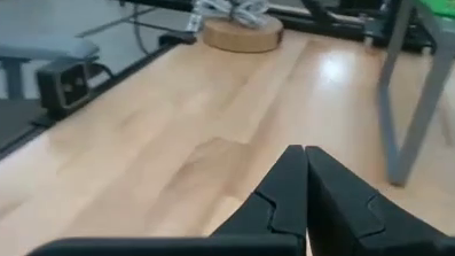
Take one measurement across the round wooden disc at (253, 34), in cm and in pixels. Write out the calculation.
Actual size ≈ 13.6 cm
Edges: (203, 36), (282, 34)
Size in the image = √((282 - 203)² + (36 - 34)²) = 79 px
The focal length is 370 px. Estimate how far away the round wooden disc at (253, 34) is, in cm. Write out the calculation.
Depth = focal length × actual size / size in the image = 370 × 13.6 / 79 = 63.7 cm
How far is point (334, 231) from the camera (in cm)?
7.6
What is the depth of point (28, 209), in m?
0.283
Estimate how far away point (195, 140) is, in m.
0.386
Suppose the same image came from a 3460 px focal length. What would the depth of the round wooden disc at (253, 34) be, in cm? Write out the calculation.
Depth = focal length × actual size / size in the image = 3460 × 13.6 / 79 = 595.6 cm
